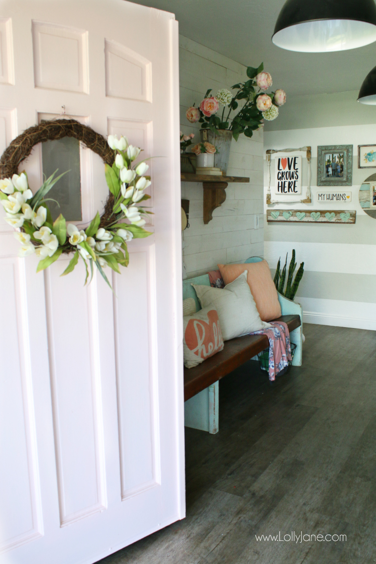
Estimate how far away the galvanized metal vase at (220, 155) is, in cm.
358.4
